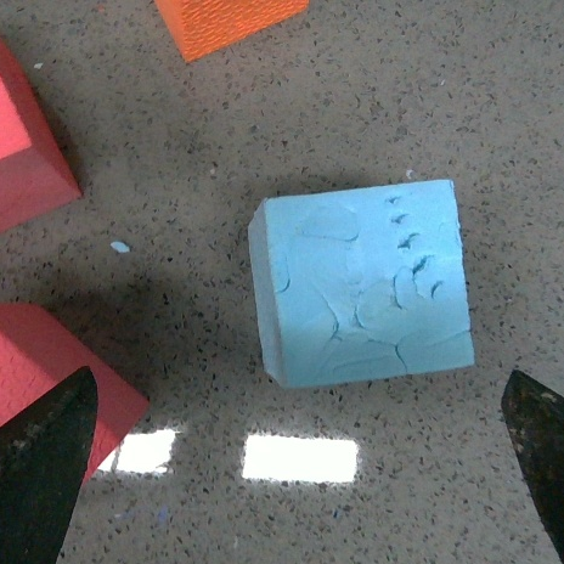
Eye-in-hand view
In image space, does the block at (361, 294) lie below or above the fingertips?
Above

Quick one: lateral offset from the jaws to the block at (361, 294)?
0.9 inches to the right

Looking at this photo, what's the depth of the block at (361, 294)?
Approximately 5.7 inches

